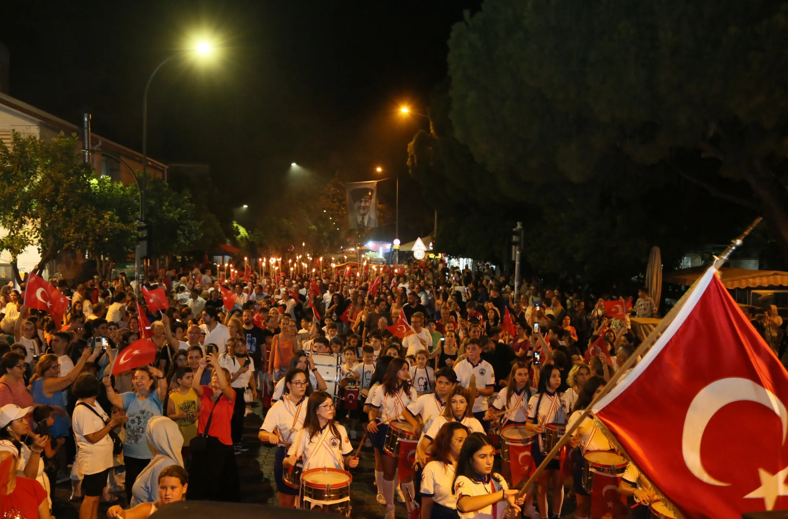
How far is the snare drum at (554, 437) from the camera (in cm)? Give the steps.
Endpoints: (549, 423), (549, 453)
Real size: about 27.2 cm
Size in the image = 453 - 423 = 30 px
Focal length: about 720 px
Distance from the camera = focal length * real size / size in the image = 720 * 27.2 / 30 = 652.8 cm
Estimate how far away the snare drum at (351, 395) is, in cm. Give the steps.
Endpoints: (349, 384), (349, 409)
Real size: about 34.4 cm
Size in the image = 409 - 384 = 25 px
Distance from the camera = focal length * real size / size in the image = 720 * 34.4 / 25 = 990.7 cm
